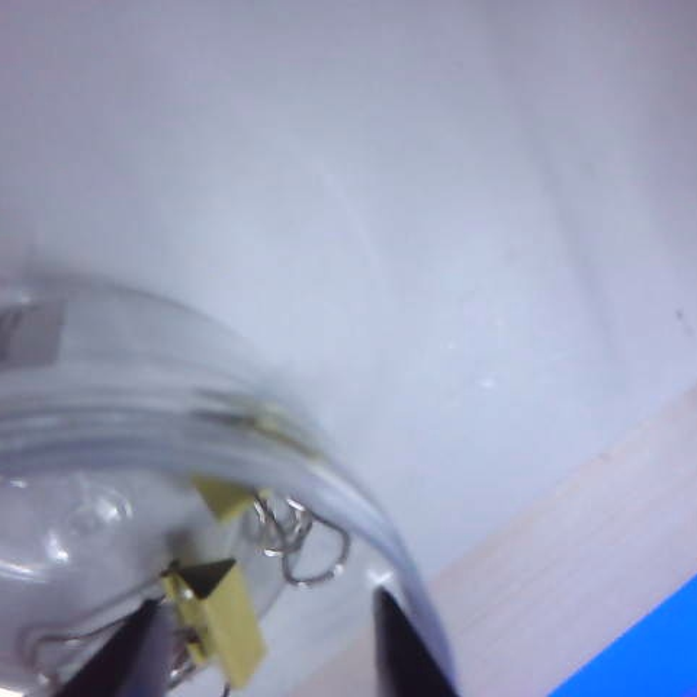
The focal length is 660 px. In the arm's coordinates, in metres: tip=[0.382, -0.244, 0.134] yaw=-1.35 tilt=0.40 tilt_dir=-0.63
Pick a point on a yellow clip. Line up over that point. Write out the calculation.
Yellow clip: at (209, 594)
Spot straight below the gripper: (231, 498)
Offset right in the image ≈ -0.005 m
Offset up in the image ≈ -0.016 m
Image right, in the arm's axes = (cos(yaw), sin(yaw)) = (cos(-1.35), sin(-1.35)) = (0.219, -0.976)
Image up, in the arm's axes = (-sin(yaw), cos(yaw)) = (0.976, 0.219)
Move = offset right × image right + offset up × image up = -0.005 × (0.219, -0.976) + (-0.016) × (0.976, 0.219) = (-0.017, 0.001) m
Goal = tip + move = (0.382, -0.244) + (-0.017, 0.001) = (0.365, -0.243) m
Length of the move = √((-0.017)² + 0.001²) = 0.017 m
Lined up already (within 0.02 m)? 0.017 < 0.02, so yes
